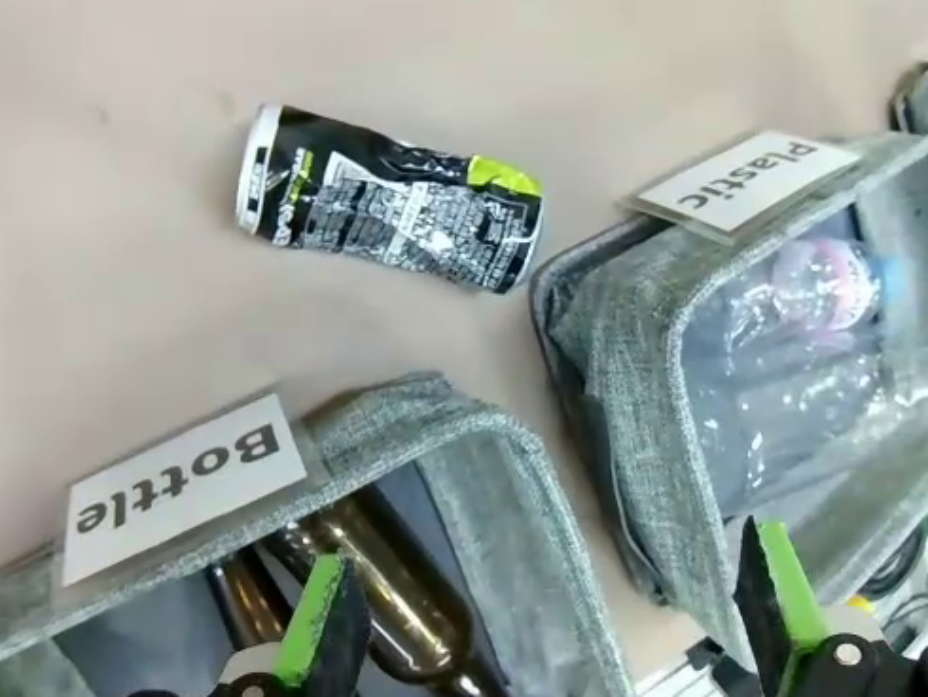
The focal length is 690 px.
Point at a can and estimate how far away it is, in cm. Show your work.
Location: (330, 184)
Endpoints: (243, 165), (536, 241)
Size in the image = √((536 - 243)² + (241 - 165)²) = 303 px
Physical size ≈ 12.5 cm
Depth = focal length × physical size / size in the image = 690 × 12.5 / 303 = 28.5 cm
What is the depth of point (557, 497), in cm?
27.4
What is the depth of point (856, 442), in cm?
41.9
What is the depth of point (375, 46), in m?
0.307
